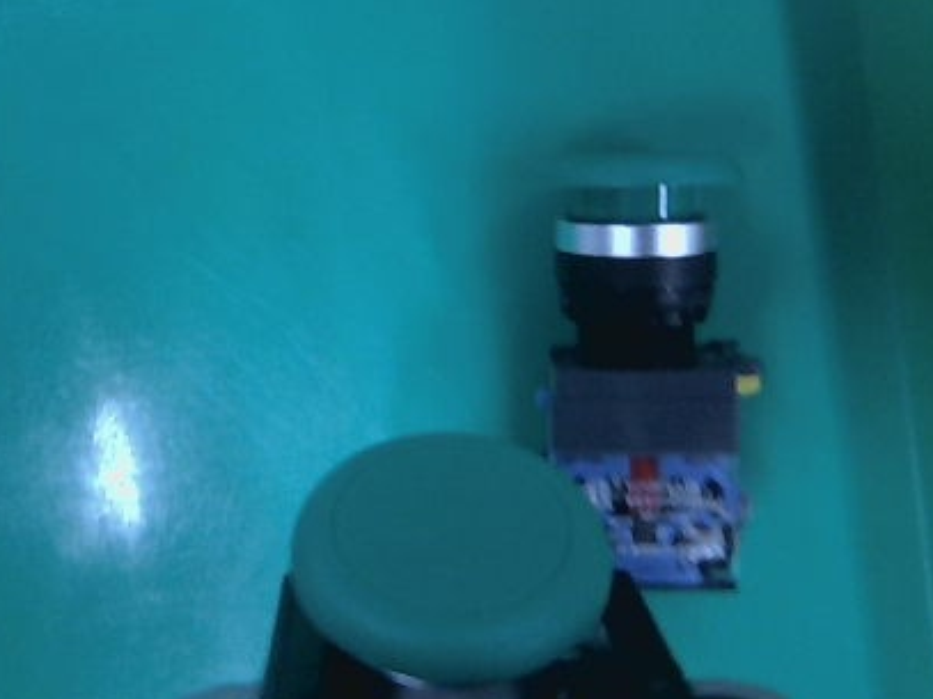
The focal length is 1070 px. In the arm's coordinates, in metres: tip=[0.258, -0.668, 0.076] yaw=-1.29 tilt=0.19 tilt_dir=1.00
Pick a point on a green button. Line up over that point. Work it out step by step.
Green button: at (448, 564)
Spot straight below the gripper: (456, 635)
Error right in the picture ≈ 0.001 m
Error up in the picture ≈ 0.018 m
Picture right, in the arm's axes = (cos(yaw), sin(yaw)) = (cos(-1.29), sin(-1.29)) = (0.277, -0.961)
Picture up, in the arm's axes = (-sin(yaw), cos(yaw)) = (0.961, 0.277)
Move = error right · picture right + error up · picture up = 0.001 · (0.277, -0.961) + 0.018 · (0.961, 0.277) = (0.018, 0.004) m
New position = tip + move = (0.258, -0.668) + (0.018, 0.004) = (0.276, -0.664) m
Length of the move = √(0.018² + 0.004²) = 0.018 m
Lined up to begin with (within 0.02 m)? 0.018 < 0.02, so yes
